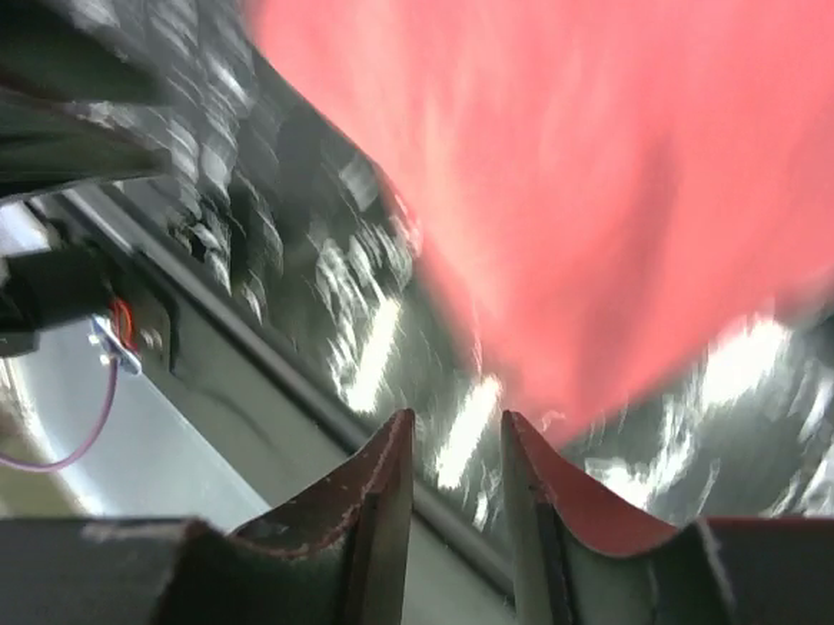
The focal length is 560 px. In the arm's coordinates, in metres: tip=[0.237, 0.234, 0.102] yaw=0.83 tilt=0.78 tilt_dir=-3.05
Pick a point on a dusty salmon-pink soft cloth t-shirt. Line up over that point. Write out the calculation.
Dusty salmon-pink soft cloth t-shirt: at (624, 175)
Going straight down, the gripper lands at: (602, 326)
Error right in the image ≈ 0.004 m
Error up in the image ≈ 0.058 m
Image right, in the arm's axes = (cos(yaw), sin(yaw)) = (cos(0.83), sin(0.83)) = (0.675, 0.738)
Image up, in the arm's axes = (-sin(yaw), cos(yaw)) = (-0.738, 0.675)
Move = error right × image right + error up × image up = 0.004 × (0.675, 0.738) + 0.058 × (-0.738, 0.675) = (-0.040, 0.042) m
New position = tip + move = (0.237, 0.234) + (-0.040, 0.042) = (0.197, 0.276) m
Distance to move = √((-0.040)² + 0.042²) = 0.058 m
Lined up before moving (within 0.02 m)? 0.058 ≥ 0.02, so no
